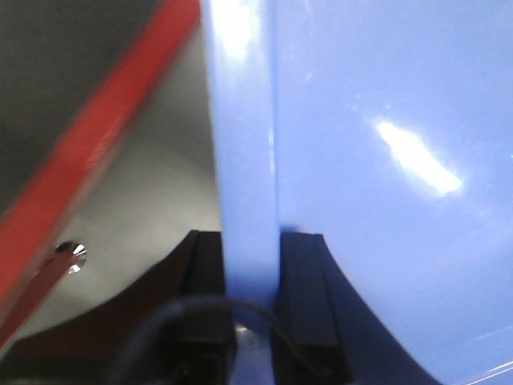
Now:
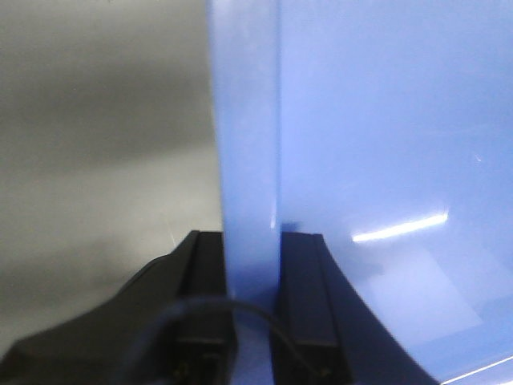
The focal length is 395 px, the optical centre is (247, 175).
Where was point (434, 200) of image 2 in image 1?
[438, 206]
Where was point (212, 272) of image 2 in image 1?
on the gripper
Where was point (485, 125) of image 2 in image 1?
[488, 132]
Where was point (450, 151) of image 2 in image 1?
[453, 158]
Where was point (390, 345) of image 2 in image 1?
on the gripper
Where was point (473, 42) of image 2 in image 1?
[476, 49]
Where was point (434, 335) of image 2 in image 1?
[437, 341]
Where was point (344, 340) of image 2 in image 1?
on the gripper
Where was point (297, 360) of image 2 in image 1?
on the gripper
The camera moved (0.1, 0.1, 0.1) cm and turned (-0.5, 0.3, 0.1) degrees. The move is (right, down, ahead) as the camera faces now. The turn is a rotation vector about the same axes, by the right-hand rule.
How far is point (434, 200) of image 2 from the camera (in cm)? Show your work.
In image 1: (438, 206)
Lens distortion: small
With the camera's turn undone = (438, 206) rotated by (0.5, -0.3, -0.1) degrees = (435, 202)
Disparity in y = 202 - 200 = 2 px, too small to triangulate
Depth by eye ≈ 16.0 cm
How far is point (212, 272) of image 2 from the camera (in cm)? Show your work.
In image 1: it moves with the camera, so can't triangulate
Depth by eye ≈ 8.9 cm
